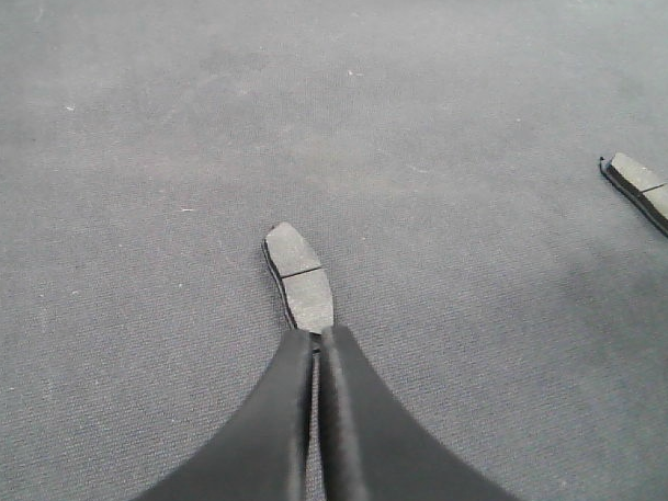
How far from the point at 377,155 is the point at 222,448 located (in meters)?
0.441

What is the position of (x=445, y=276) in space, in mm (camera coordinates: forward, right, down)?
(421, 86, 20)

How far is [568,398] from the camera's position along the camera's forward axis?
37.3 cm

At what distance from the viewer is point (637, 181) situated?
502 millimetres

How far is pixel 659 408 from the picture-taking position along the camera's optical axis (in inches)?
14.91

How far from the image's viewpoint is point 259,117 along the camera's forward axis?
50.6 centimetres

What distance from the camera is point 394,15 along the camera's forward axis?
2.163 ft

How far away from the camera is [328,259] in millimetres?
415

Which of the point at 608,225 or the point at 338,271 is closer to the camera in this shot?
the point at 338,271

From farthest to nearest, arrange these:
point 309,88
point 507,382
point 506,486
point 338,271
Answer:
point 309,88
point 338,271
point 507,382
point 506,486

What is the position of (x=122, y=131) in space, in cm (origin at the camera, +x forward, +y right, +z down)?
(47.1, -18.7, -10.6)

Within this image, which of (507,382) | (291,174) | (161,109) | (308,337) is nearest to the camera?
(308,337)

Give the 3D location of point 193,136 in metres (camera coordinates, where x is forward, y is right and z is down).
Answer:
(0.479, -0.126, -0.102)

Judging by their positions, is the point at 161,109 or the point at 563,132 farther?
the point at 563,132

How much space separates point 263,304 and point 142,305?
0.083 metres

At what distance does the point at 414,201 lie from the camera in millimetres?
465

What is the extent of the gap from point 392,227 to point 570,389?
172mm

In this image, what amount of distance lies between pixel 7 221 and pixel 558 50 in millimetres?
612

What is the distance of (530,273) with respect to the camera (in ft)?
1.422

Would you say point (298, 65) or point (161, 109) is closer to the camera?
point (161, 109)

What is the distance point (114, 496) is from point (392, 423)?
0.275 m

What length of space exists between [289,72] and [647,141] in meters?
0.372

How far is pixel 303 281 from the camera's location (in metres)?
0.384
